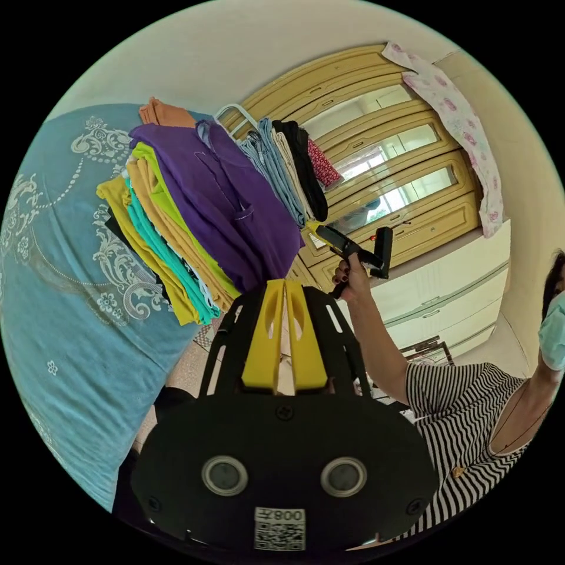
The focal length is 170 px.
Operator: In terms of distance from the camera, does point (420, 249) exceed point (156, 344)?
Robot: yes
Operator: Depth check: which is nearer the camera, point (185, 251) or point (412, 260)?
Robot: point (185, 251)
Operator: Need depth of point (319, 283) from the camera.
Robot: 6.5 ft, roughly.
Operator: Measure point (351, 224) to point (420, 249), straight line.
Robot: Roughly 2.8 ft in a straight line.
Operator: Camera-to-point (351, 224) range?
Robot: Maybe 5.0 ft.
